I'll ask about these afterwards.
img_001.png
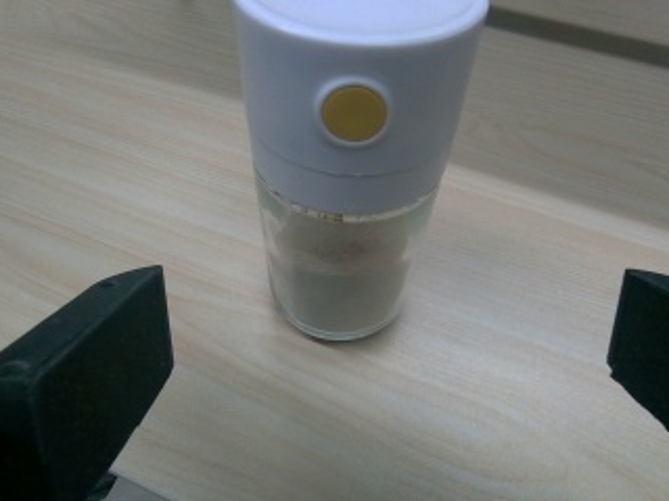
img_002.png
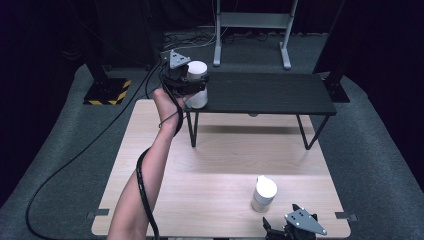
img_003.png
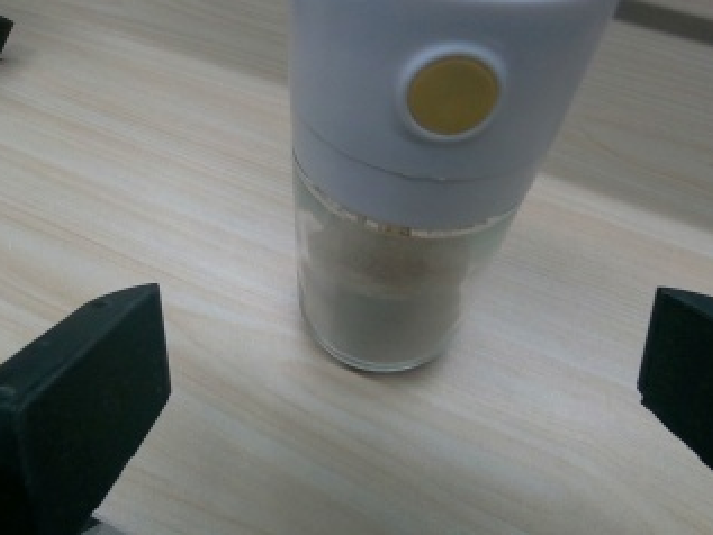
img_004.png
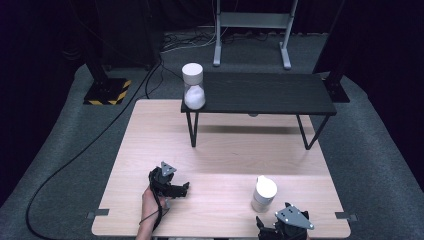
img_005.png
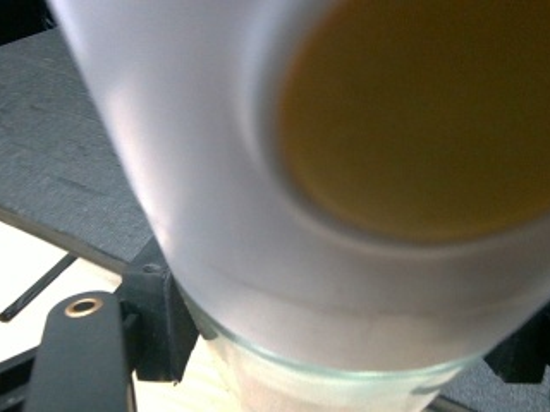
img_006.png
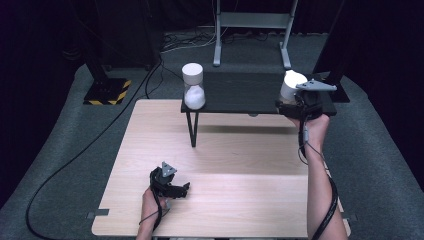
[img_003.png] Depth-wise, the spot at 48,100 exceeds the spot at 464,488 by 9.6cm.
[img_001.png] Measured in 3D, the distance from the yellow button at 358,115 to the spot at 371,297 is 7.5cm.
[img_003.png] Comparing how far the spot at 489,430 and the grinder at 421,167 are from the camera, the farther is the spot at 489,430.
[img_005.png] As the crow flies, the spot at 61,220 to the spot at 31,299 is 23.0cm.
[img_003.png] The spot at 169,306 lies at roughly 17.5cm from the camera.
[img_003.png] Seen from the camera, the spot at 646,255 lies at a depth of 20.8cm.
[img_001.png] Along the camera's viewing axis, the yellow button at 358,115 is 9.7cm out.
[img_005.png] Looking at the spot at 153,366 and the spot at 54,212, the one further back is the spot at 54,212.
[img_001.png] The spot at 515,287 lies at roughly 20.4cm from the camera.
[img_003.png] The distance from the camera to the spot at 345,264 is 12.0cm.
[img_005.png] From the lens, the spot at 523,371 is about 7.5cm away.
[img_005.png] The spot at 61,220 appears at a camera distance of 19.6cm.
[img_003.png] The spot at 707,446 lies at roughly 7.9cm from the camera.
